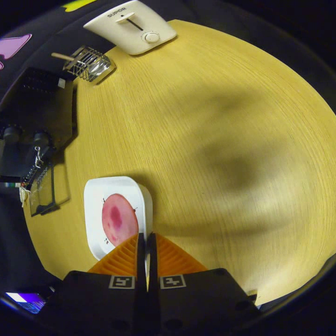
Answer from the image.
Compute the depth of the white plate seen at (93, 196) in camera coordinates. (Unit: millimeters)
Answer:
about 212 millimeters
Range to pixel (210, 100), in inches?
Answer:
about 6.8 inches
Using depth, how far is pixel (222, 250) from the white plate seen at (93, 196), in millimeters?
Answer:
about 206 millimeters
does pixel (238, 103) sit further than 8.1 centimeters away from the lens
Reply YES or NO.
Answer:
YES
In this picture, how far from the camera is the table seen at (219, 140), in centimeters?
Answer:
about 16.6 centimeters
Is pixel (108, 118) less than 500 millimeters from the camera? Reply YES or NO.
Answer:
YES
